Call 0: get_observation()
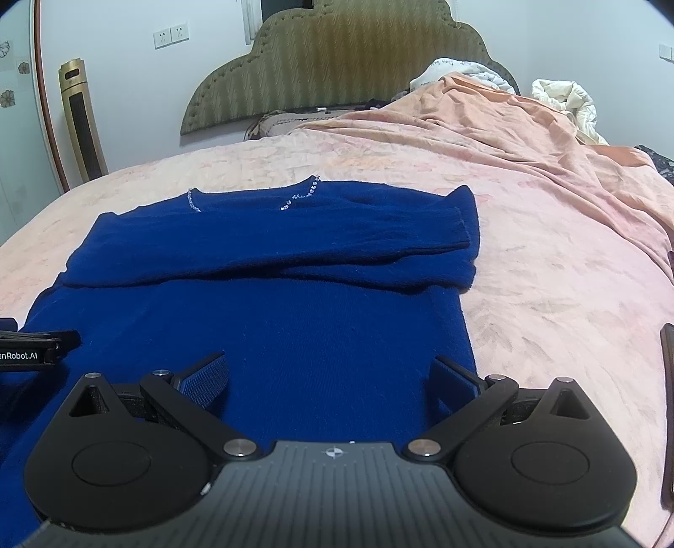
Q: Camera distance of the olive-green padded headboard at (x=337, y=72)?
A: Around 131.4 centimetres.
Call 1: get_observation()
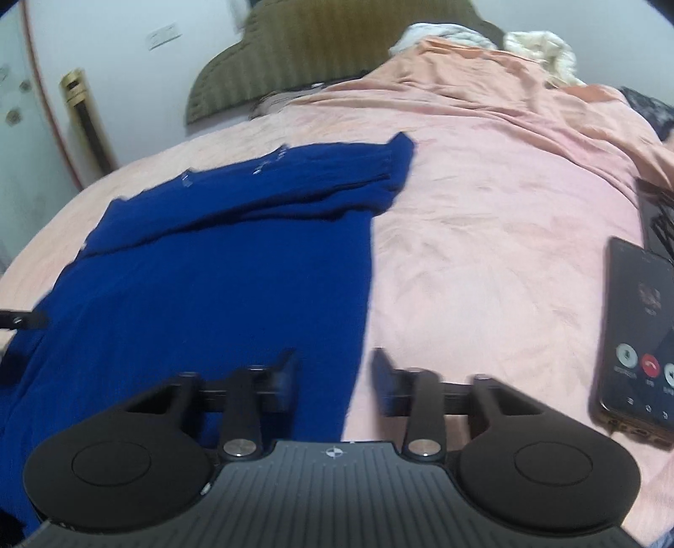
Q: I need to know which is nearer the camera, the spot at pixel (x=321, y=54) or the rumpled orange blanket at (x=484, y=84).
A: The rumpled orange blanket at (x=484, y=84) is closer to the camera.
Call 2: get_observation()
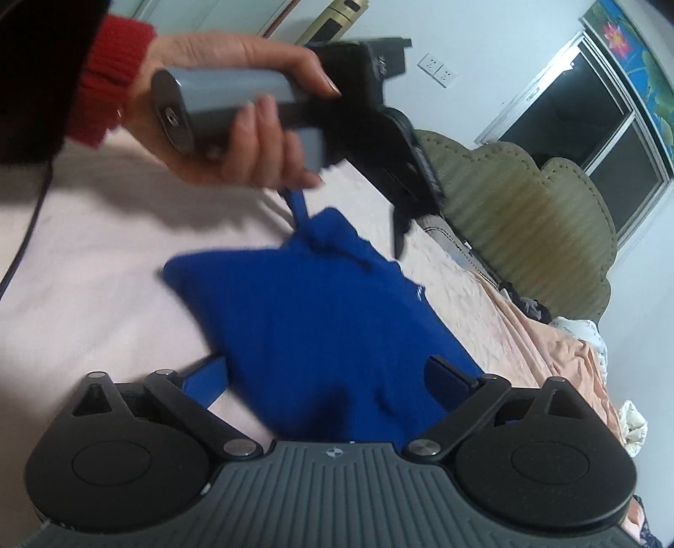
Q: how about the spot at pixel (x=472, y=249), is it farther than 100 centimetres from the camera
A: Yes.
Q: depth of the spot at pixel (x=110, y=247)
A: 13.5 centimetres from the camera.
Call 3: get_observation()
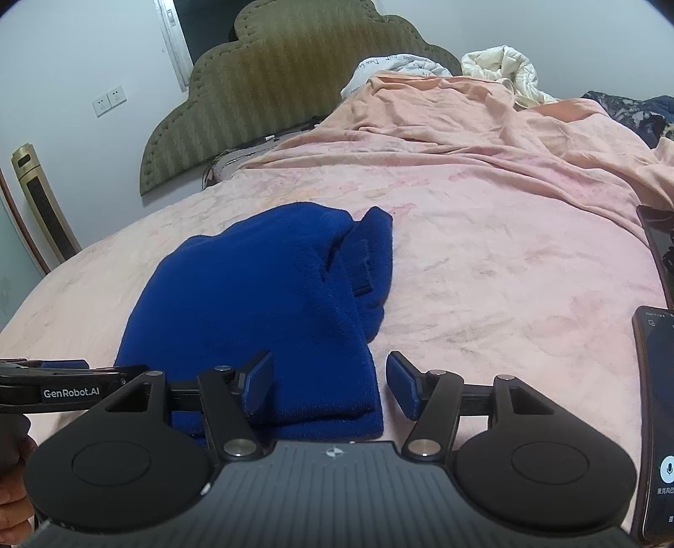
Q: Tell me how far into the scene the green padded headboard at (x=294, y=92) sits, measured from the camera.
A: It's roughly 137.7 centimetres from the lens.
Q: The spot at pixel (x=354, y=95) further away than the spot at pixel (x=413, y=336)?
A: Yes.
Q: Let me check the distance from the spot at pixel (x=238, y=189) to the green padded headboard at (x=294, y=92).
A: ~109.0 centimetres
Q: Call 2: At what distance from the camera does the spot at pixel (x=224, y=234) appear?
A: It's about 21.3 centimetres away.
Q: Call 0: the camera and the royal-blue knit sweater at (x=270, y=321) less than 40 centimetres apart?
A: Yes.
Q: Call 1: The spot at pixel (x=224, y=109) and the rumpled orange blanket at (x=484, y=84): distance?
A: Looks like 130.6 centimetres.
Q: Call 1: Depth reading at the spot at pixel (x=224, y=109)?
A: Somewhere near 136.7 centimetres.
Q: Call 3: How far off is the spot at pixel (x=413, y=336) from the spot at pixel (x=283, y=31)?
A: Close to 165.8 centimetres.
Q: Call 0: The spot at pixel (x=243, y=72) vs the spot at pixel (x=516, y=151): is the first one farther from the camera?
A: Yes.
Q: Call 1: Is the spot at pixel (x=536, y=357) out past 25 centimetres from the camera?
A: No.
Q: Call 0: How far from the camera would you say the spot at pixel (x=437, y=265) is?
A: 22.0 centimetres.
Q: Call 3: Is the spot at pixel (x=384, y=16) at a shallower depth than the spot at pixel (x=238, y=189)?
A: No.
